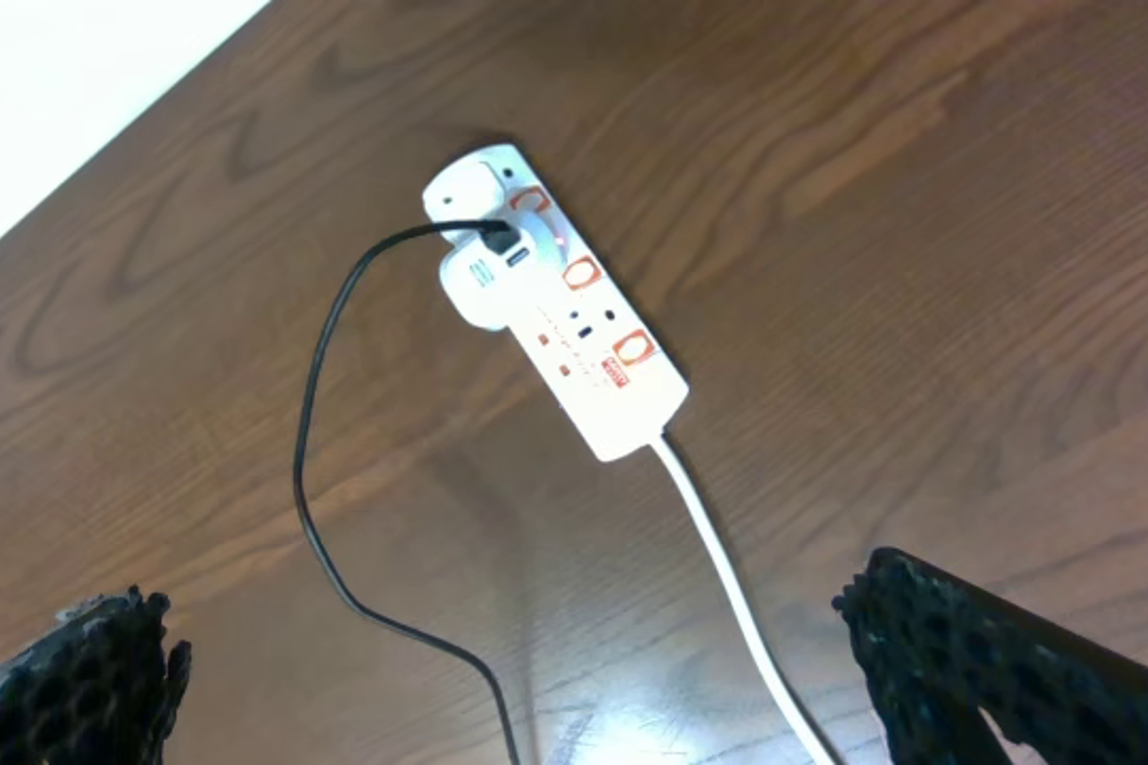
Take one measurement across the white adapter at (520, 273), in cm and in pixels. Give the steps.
Physical size ≈ 20.8 cm
Endpoints: (443, 170), (647, 444)
Size in the image = √((647 − 443)² + (444 − 170)²) = 342 px
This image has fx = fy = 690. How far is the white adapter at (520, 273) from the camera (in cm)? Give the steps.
Depth = focal length × physical size ÷ size in the image = 690 × 20.8 ÷ 342 = 42.0 cm
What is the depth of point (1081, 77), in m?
0.364
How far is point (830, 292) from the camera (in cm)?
39.1
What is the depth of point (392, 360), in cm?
46.1
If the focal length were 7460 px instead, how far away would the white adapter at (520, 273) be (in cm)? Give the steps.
Depth = focal length × physical size ÷ size in the image = 7460 × 20.8 ÷ 342 = 453.7 cm
